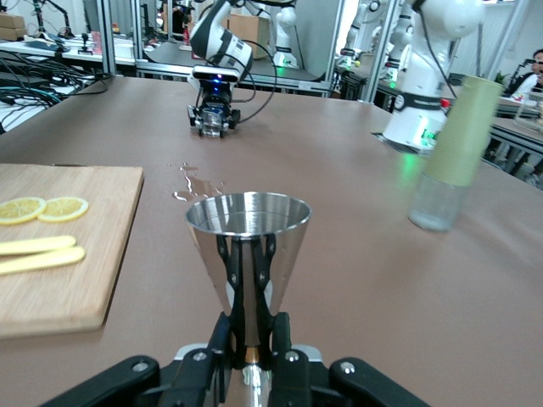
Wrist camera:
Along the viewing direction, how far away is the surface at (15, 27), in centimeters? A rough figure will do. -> 205cm
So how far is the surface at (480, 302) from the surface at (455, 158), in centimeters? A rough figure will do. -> 21cm
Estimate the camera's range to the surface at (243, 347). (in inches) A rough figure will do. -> 5in
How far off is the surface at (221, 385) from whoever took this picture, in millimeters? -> 128mm
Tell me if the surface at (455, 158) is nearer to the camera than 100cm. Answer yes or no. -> yes
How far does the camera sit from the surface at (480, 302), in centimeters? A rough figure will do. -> 40cm
